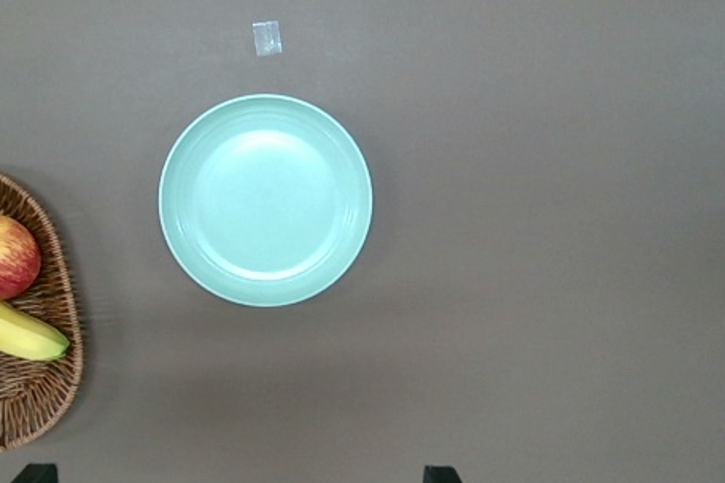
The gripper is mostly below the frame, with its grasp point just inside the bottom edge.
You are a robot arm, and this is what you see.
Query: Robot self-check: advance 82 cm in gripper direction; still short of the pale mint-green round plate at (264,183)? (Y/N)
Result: N
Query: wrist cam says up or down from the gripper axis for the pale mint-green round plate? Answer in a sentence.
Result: Head up to aim at the pale mint-green round plate.
